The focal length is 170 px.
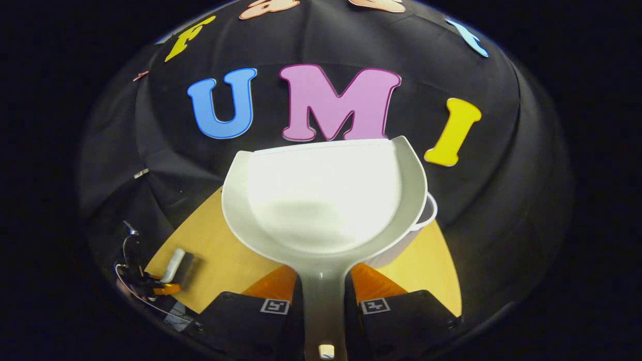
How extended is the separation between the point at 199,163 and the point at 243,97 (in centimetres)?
38.0

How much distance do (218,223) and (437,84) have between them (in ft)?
2.334

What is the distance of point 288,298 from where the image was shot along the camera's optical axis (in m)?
0.071

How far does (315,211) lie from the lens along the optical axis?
16.0cm

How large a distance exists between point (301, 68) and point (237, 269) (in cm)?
52.4

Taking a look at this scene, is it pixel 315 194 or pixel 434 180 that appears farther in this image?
pixel 434 180

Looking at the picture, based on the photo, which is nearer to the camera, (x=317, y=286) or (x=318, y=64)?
(x=317, y=286)

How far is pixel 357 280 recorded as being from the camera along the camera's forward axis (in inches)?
3.56

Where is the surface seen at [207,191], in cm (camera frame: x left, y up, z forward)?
(42.0, -4.2, 50.7)

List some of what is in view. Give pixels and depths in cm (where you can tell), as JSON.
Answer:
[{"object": "white dustpan", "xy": [322, 197], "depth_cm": 16.5}, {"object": "broom", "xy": [172, 261]}, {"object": "table", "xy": [224, 253], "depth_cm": 29.6}]

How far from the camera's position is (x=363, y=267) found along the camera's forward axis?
10.6 centimetres

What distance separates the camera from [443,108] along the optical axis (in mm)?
307

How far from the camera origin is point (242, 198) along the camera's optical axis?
16.3cm

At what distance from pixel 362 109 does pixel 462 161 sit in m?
0.371

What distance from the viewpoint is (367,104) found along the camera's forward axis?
352 millimetres

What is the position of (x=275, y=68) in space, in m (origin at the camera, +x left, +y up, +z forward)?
(0.112, 0.312, 0.307)

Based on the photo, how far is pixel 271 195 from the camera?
0.172 meters

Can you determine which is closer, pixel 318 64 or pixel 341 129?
pixel 318 64
